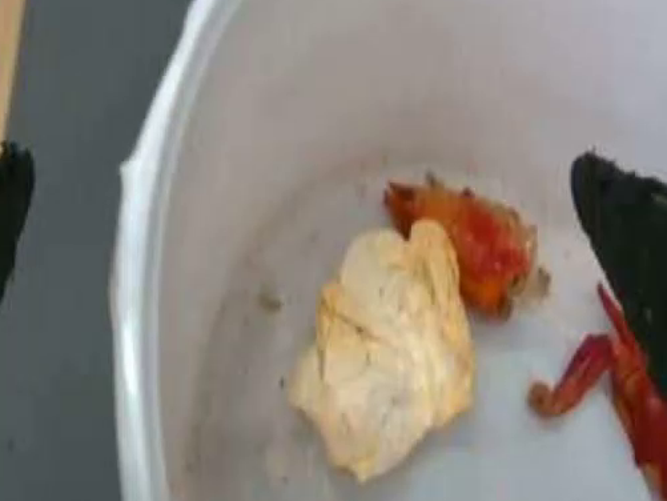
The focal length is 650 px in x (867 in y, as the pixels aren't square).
What's the camera depth reading for point [494, 409]? Give it in millimeters. Digits only.
Answer: 227
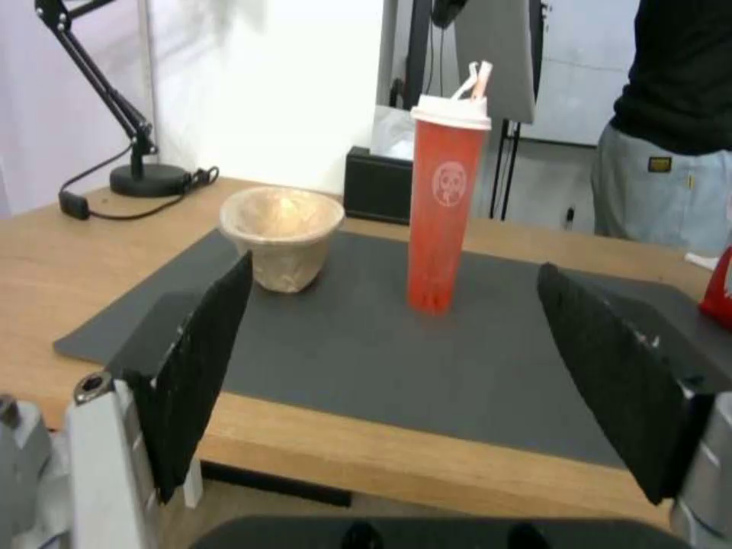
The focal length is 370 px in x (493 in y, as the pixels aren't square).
What's the camera depth reading for the tall red cup seen at [444, 207]? Give it in millimeters. Digits only.
Answer: 407
